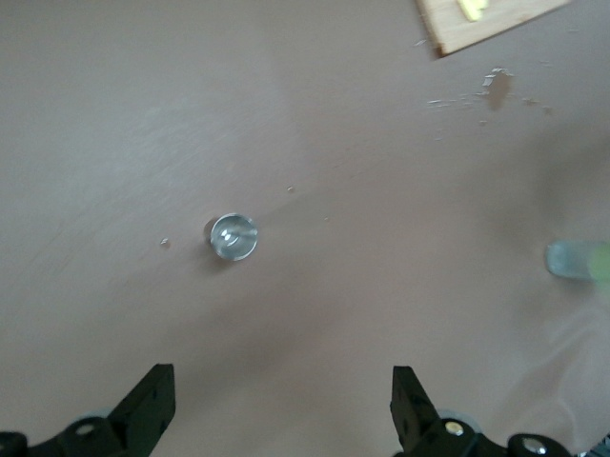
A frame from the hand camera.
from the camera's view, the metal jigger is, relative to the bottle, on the left.
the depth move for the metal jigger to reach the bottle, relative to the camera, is farther
